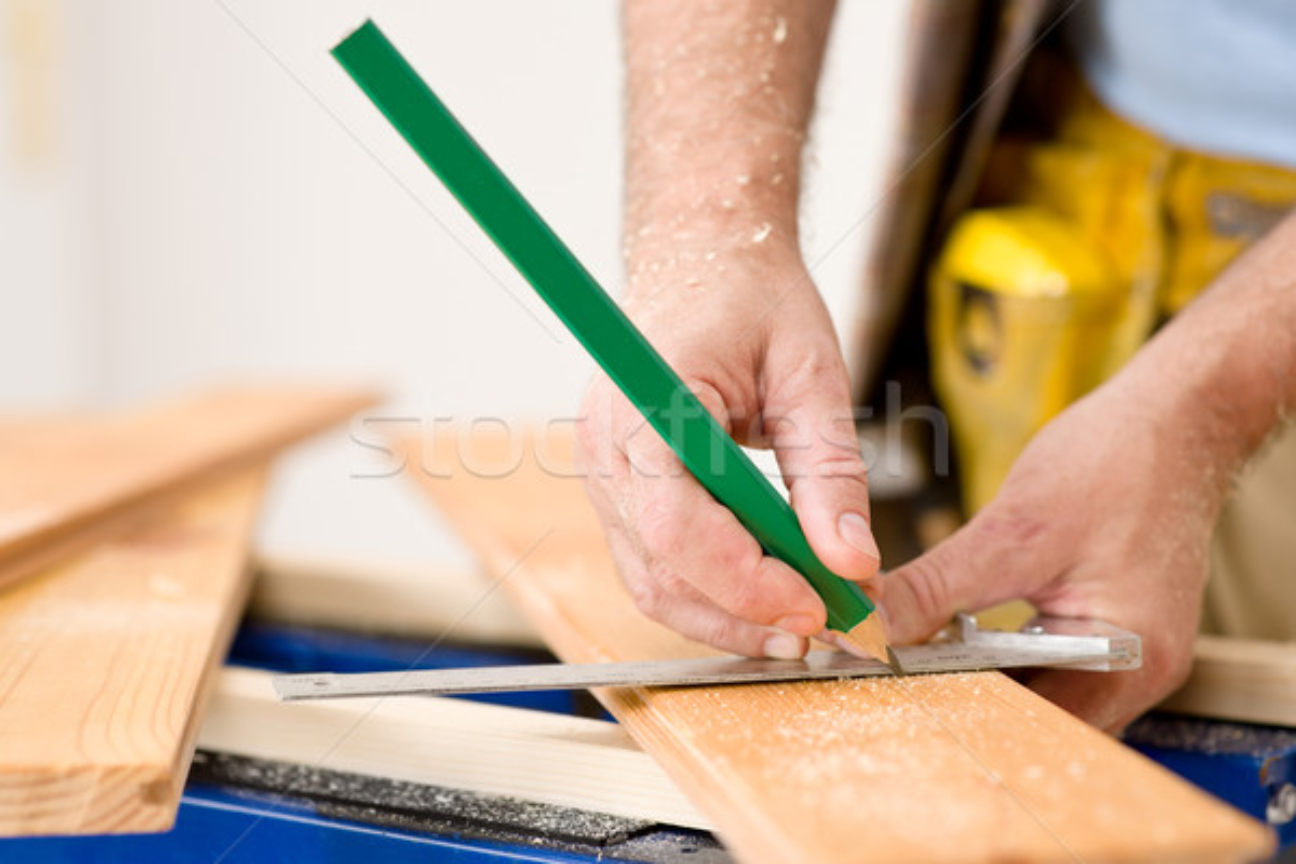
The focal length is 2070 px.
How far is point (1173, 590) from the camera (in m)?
0.644
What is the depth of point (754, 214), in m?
0.670
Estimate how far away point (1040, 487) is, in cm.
64.9
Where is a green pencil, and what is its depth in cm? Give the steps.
Pixel: (605, 327)
Opposite edges: (353, 35), (897, 670)
Size in the image = √((897 - 353)² + (670 - 35)²) = 836 px
Actual size ≈ 22.8 cm
Depth = focal length · actual size / size in the image = 2070 · 22.8 / 836 = 56.5 cm
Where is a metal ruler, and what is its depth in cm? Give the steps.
Pixel: (735, 668)
Opposite edges: (275, 687), (1137, 642)
Size in the image = √((1137 - 275)² + (687 - 642)²) = 863 px
Actual size ≈ 25.2 cm
Depth = focal length · actual size / size in the image = 2070 · 25.2 / 863 = 60.4 cm
